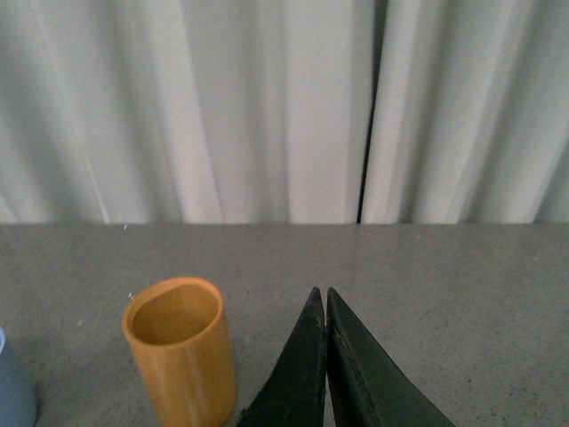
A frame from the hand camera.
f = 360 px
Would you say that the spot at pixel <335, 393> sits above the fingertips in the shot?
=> No.
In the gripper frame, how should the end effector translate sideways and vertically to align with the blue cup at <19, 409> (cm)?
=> Go 24.8 cm left and 23.8 cm down.
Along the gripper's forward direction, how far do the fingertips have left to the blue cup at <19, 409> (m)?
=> Roughly 0.111 m.
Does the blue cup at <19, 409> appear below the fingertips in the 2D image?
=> Yes.
